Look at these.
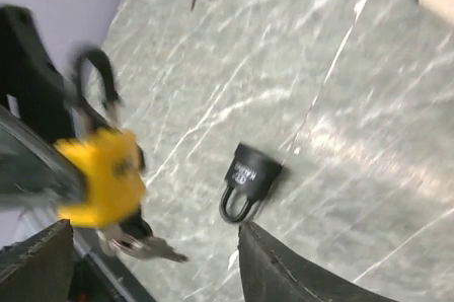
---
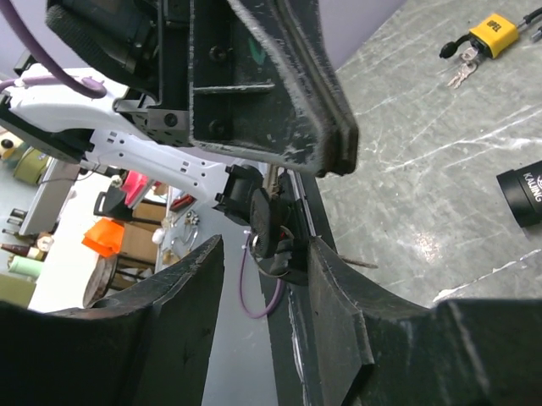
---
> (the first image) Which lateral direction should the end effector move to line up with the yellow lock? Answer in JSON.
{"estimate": "left"}
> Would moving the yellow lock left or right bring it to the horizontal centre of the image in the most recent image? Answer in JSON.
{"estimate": "left"}
